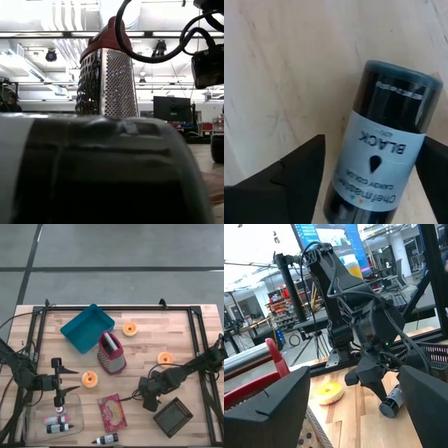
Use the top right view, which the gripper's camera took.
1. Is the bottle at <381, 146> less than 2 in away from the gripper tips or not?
Yes
